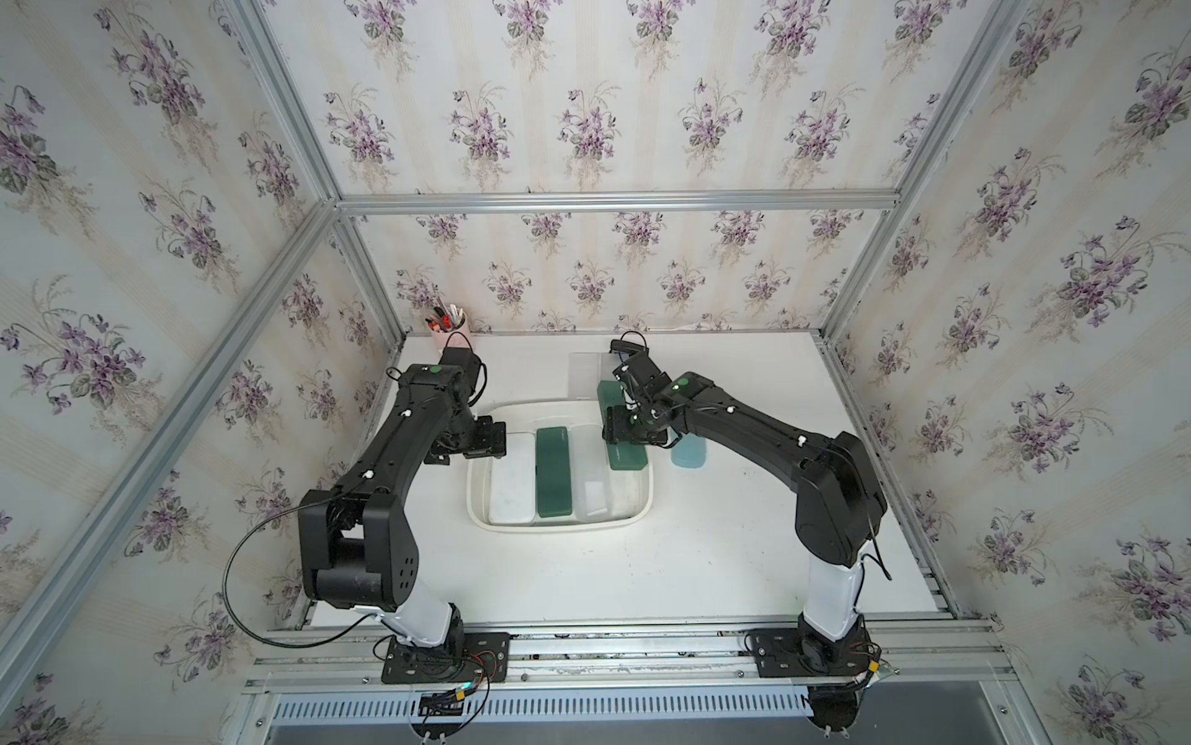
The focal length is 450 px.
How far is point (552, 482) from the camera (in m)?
0.925
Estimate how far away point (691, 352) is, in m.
1.238
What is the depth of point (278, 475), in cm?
81.5
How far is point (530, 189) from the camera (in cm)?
97.3
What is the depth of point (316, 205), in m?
0.910
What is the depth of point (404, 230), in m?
1.031
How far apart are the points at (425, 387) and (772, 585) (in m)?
0.704
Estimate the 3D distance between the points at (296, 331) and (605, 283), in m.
0.681
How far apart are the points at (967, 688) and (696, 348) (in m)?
0.830
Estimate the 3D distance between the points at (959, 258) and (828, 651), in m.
0.737
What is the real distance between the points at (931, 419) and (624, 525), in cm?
66.3
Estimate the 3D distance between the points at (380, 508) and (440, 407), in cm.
16.9
